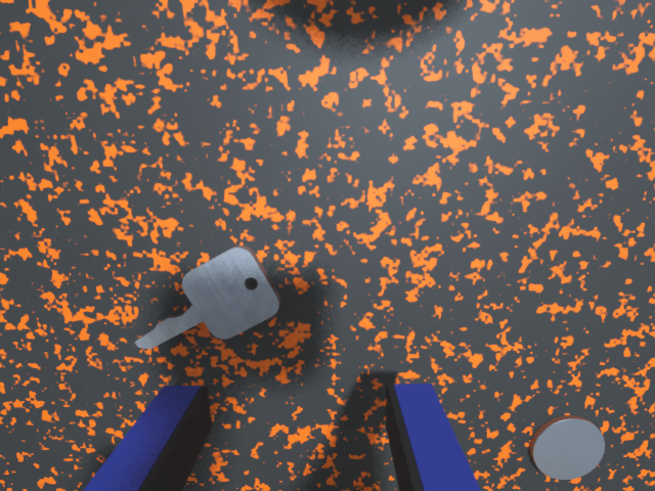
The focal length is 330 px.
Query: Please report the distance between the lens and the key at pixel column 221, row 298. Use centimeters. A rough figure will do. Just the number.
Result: 10
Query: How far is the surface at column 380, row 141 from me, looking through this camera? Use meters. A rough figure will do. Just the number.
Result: 0.10
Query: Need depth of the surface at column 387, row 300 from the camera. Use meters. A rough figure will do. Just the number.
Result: 0.11
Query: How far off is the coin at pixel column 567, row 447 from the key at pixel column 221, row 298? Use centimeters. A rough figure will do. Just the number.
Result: 13
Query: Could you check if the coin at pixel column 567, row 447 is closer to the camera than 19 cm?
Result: Yes.
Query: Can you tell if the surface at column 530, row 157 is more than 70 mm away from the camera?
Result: Yes.
